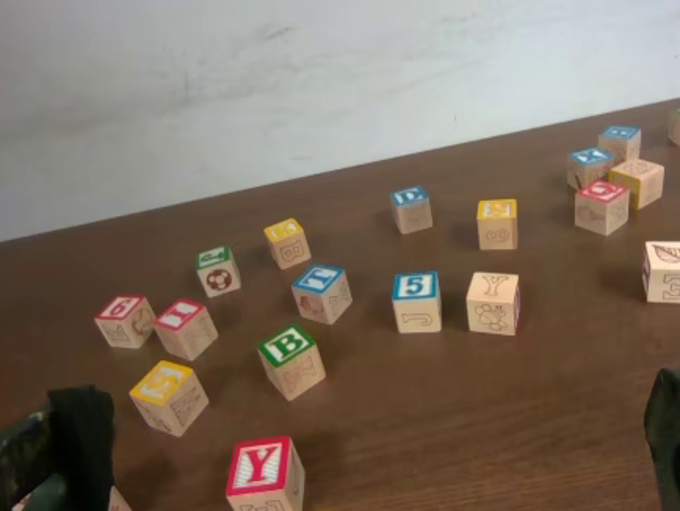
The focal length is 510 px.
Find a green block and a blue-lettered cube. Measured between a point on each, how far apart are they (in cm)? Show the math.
Green block: pixel (292, 340), depth ≈ 32.5 cm
Blue-lettered cube: pixel (417, 286), depth ≈ 35.0 cm
Offset in the image plane ≈ 8.9 cm
Depth offset = 35.0 - 32.5 = 2.5 cm
Total distance = sqrt(offset in the image plane^2 + depth offset^2) = sqrt(8.9^2 + 2.5^2) = 9.2 cm
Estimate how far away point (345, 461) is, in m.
0.278
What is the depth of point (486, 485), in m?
0.252
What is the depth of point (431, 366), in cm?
32.7
